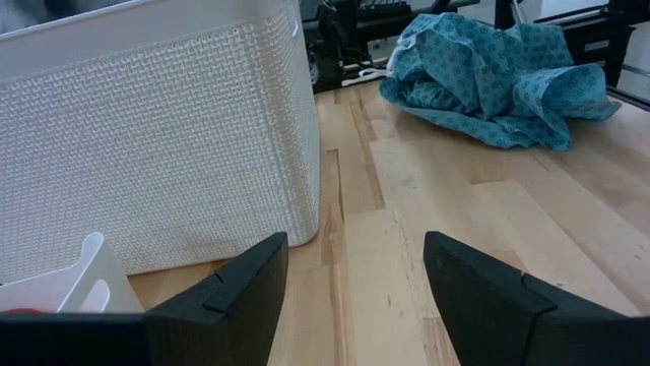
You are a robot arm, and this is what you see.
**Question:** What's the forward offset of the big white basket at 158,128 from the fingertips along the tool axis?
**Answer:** 154 millimetres

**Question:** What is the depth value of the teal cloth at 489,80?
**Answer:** 377 millimetres

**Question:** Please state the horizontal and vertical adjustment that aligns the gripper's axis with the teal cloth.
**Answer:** right: 175 millimetres / up: 41 millimetres

